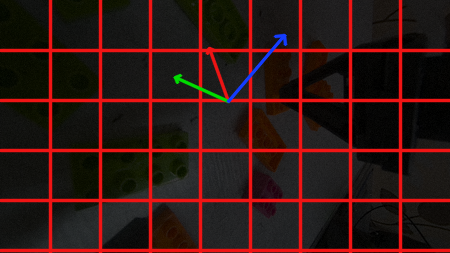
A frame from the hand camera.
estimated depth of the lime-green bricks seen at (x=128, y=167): 110 millimetres
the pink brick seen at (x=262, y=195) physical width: 37 millimetres
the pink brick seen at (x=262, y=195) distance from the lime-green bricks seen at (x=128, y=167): 122 millimetres
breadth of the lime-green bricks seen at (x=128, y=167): 30 millimetres
